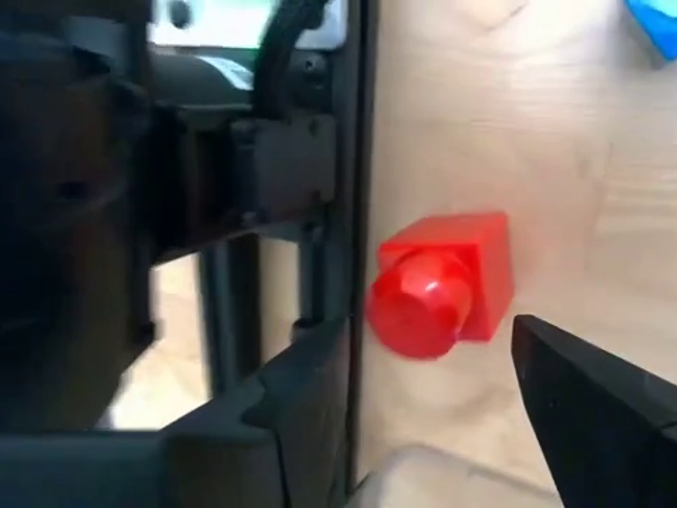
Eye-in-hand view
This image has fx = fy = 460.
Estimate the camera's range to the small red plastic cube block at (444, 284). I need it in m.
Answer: The small red plastic cube block at (444, 284) sits about 0.115 metres away.
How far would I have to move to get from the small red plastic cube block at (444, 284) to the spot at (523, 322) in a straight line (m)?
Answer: ~0.025 metres
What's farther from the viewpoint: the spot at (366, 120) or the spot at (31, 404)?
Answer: The spot at (366, 120) is deeper.
